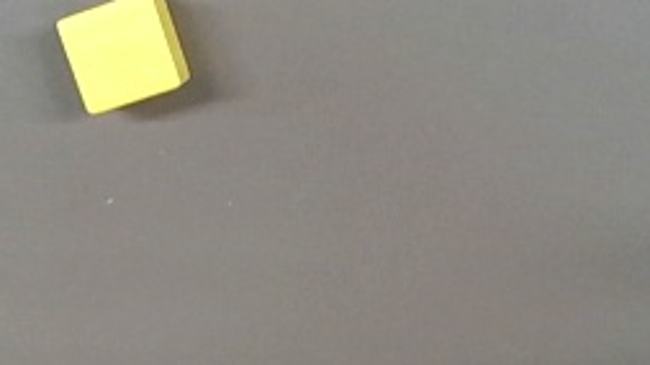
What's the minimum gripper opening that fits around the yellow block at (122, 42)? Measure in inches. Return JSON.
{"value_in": 2.1}
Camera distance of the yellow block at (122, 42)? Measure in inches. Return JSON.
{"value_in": 19.4}
